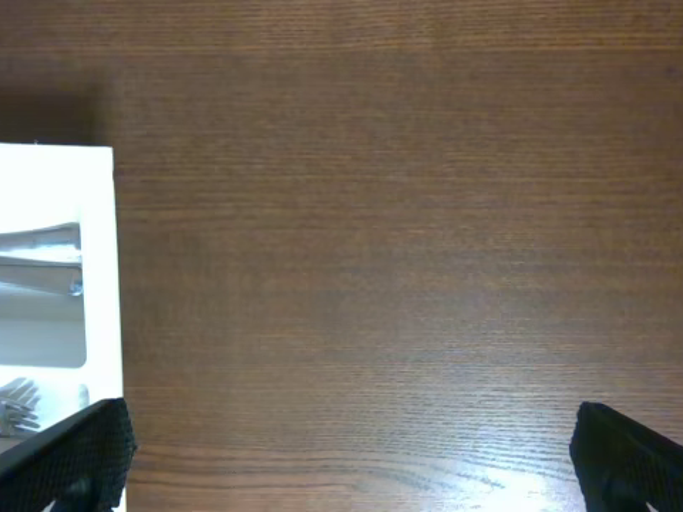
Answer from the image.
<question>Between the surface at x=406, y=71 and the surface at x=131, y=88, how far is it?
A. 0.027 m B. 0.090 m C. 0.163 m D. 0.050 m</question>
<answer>C</answer>
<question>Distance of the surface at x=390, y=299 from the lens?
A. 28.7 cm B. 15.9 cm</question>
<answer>A</answer>
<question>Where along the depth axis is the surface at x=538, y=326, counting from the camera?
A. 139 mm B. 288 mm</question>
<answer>B</answer>
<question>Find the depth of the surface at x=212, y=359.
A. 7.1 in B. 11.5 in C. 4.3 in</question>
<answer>B</answer>
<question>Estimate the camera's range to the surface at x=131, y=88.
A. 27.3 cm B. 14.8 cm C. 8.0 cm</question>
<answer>A</answer>
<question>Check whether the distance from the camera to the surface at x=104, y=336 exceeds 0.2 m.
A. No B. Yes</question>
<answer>B</answer>
